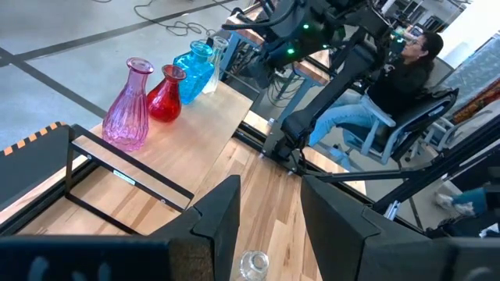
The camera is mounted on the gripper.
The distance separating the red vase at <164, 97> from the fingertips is 41.0 centimetres.
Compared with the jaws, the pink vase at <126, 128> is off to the left.
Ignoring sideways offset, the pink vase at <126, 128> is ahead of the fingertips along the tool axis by 27.7 centimetres.
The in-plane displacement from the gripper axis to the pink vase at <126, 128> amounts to 20.5 centimetres to the left and 5.7 centimetres down.
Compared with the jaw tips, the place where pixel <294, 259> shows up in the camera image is lower.
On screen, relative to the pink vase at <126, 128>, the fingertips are lower.
